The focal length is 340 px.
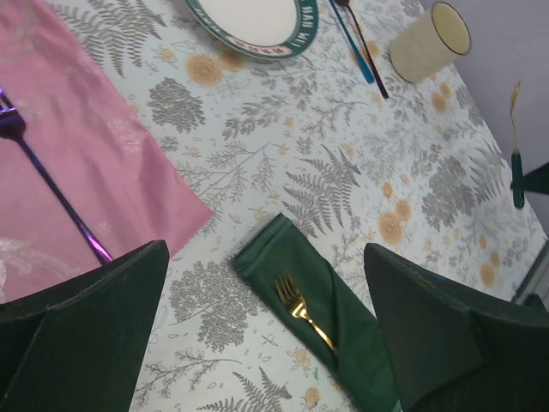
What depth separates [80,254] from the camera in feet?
0.921

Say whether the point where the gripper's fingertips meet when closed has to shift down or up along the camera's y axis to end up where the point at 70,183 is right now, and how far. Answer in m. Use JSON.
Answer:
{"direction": "up", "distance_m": 0.040}

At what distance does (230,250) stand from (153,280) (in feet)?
0.708

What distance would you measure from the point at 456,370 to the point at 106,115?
0.321m

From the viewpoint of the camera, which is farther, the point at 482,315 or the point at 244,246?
the point at 244,246

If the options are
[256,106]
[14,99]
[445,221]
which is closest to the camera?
[14,99]

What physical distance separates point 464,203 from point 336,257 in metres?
0.293

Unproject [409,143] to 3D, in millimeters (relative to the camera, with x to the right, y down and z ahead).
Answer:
(221, -102, 522)

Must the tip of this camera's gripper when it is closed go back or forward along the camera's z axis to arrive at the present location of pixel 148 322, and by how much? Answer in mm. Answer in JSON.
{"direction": "back", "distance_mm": 21}

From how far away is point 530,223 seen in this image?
2.100 ft

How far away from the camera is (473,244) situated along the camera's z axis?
542mm

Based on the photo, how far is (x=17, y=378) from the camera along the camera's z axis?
6.2 cm

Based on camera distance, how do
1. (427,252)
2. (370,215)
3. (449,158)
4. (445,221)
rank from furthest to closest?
(449,158) > (445,221) > (427,252) > (370,215)

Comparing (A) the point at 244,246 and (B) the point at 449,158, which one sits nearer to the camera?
(A) the point at 244,246

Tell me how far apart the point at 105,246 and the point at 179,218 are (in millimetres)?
67

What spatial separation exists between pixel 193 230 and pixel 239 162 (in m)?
0.098

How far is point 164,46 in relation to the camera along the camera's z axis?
364 millimetres

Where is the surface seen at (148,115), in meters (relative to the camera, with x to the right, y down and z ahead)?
(-0.120, -0.095, 0.339)

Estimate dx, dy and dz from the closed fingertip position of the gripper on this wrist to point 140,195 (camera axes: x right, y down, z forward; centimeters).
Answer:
(-11.5, -3.1, 15.7)

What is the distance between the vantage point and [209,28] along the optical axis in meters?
0.371

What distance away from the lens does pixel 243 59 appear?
0.409 m

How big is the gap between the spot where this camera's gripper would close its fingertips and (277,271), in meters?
0.202

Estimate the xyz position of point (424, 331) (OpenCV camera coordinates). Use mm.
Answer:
(43, 34, 93)

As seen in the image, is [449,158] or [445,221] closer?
[445,221]

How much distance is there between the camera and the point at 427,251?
19.15 inches

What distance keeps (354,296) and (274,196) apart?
146 mm

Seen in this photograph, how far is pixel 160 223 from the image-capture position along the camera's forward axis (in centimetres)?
30.6
